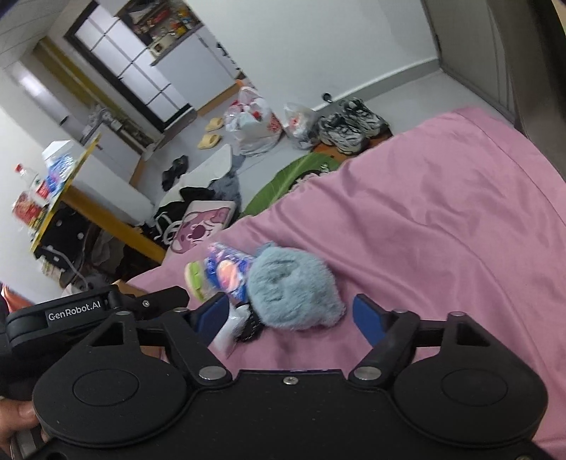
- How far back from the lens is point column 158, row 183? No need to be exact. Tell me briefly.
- Somewhere near 1927 mm.
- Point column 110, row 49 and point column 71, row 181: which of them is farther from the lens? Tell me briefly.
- Point column 110, row 49 lies farther out.
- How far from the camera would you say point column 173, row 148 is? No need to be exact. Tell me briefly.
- 2183 mm, roughly.
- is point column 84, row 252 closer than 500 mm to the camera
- nope
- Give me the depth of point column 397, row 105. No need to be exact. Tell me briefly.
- It's roughly 999 mm from the lens.
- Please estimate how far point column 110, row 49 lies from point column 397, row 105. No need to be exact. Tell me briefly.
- I'd say 2804 mm.
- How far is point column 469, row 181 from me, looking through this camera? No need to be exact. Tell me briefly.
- It's roughly 223 mm from the lens.
